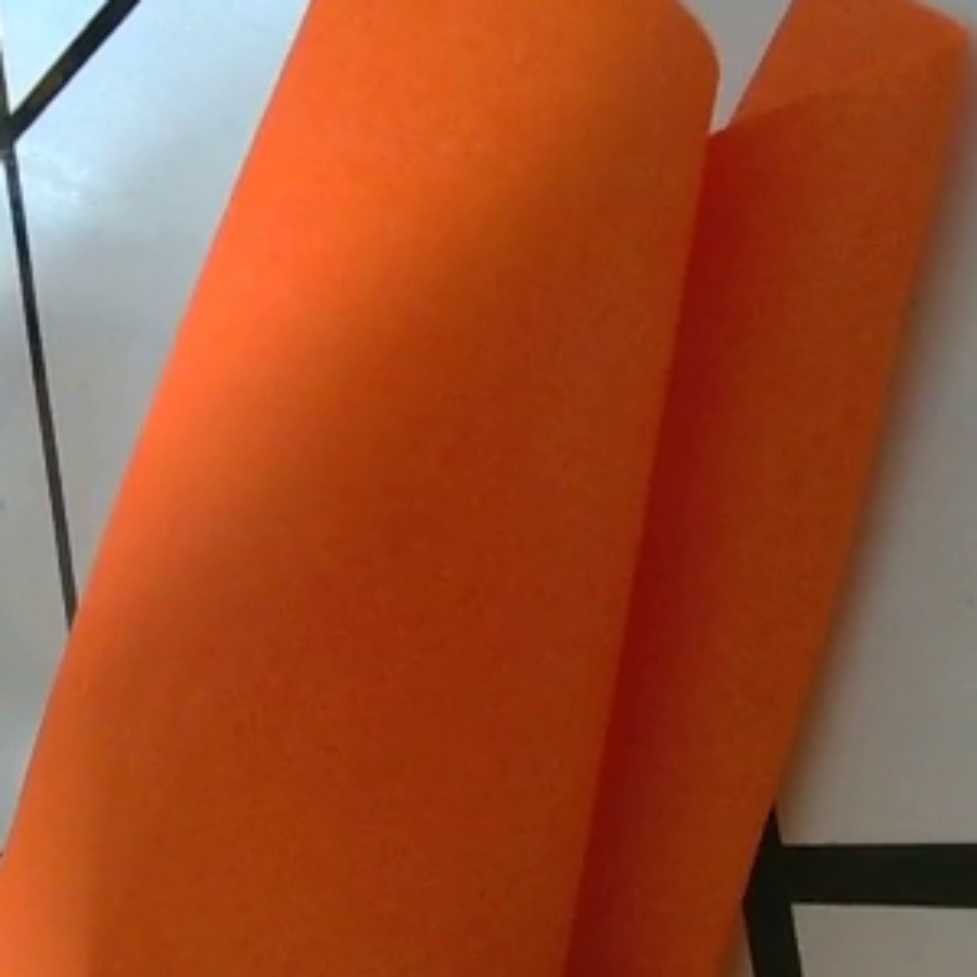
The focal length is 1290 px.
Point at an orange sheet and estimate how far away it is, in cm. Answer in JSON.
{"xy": [822, 177], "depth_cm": 7.9}
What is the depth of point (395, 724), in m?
0.088
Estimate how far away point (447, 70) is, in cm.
8.3
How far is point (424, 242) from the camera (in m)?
0.084
